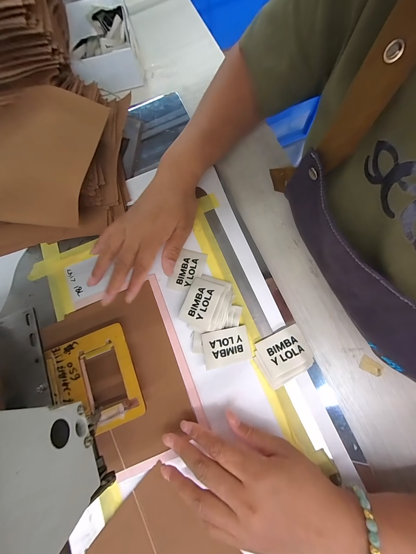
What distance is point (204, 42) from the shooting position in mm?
398

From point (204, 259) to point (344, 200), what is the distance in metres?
0.164

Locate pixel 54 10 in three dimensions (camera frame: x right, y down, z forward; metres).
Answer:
(-0.225, -0.392, 0.309)

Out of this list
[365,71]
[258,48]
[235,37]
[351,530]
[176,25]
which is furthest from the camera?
[235,37]

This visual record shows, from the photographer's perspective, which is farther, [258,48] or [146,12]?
[146,12]

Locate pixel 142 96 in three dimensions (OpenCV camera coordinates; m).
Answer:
(-0.119, -0.326, 0.380)

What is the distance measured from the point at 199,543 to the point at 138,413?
0.153m

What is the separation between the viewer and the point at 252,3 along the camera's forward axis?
0.552 meters

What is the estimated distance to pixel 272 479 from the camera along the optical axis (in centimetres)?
17.5

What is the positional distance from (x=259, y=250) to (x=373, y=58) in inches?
7.69

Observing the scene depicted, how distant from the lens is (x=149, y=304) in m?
0.276

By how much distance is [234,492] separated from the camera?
0.582 feet

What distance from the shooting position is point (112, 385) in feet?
0.834

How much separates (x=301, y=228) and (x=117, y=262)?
218 mm

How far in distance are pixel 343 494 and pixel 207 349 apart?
177mm

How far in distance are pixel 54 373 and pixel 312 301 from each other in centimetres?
32.6

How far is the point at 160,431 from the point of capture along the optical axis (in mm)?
241

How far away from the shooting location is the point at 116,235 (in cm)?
25.7

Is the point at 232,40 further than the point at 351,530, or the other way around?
the point at 232,40

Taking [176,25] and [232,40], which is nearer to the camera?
[176,25]

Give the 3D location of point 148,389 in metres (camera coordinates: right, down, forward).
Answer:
(-0.071, 0.135, 0.253)

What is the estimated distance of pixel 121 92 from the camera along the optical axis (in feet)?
1.266

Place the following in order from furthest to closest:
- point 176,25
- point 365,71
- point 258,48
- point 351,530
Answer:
point 176,25 → point 258,48 → point 351,530 → point 365,71
